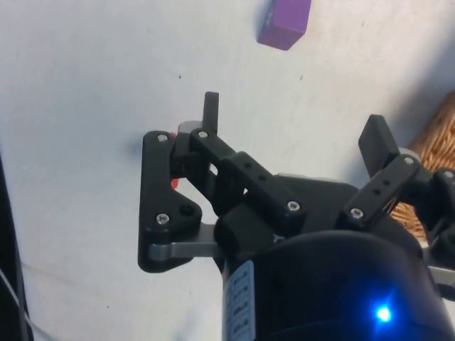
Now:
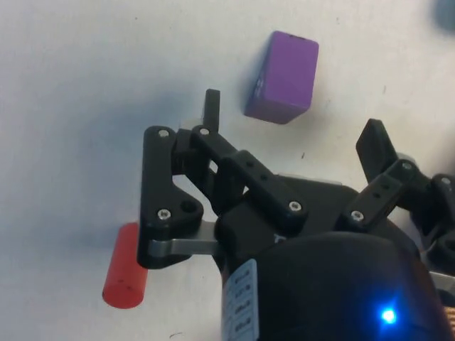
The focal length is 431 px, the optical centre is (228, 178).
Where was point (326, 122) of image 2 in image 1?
[319, 50]
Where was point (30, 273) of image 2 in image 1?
[87, 174]
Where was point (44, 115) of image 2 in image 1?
[109, 39]
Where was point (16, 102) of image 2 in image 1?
[90, 29]
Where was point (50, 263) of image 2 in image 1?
[104, 165]
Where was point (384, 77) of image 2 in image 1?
[363, 13]
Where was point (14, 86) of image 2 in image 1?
[89, 15]
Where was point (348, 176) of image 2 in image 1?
[336, 96]
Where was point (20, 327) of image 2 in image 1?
[74, 223]
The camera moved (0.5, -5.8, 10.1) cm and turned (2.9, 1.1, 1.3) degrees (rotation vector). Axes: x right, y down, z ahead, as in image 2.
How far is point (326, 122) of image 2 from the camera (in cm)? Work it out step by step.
Match in image 1: (319, 50)
Lens distortion: small
Without the rotation = (319, 50) rotated by (-2.9, -1.1, -1.3) degrees = (307, 72)
Disparity in y = 72 - 122 = -50 px
Pixels from centre = 72 - 178 = -106 px
Depth = (focal length · move down - pixels from centre · move ahead) / disparity = (431 · (-5.8) - (-106) · 10.1) / (-50) = (-2499.8 - (-1070.6)) / (-50) = -1429.2 / (-50) = 28.6 cm
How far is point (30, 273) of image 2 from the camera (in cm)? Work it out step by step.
Match in image 1: (87, 174)
Lens distortion: small
Without the rotation = (87, 174) rotated by (-2.9, -1.1, -1.3) degrees = (78, 199)
Disparity in y = 199 - 273 = -74 px
Pixels from centre = 199 - 178 = 21 px
Depth = (focal length · move down - pixels from centre · move ahead) / disparity = (431 · (-5.8) - 21 · 10.1) / (-74) = (-2499.8 - 212.1) / (-74) = -2711.9 / (-74) = 36.6 cm
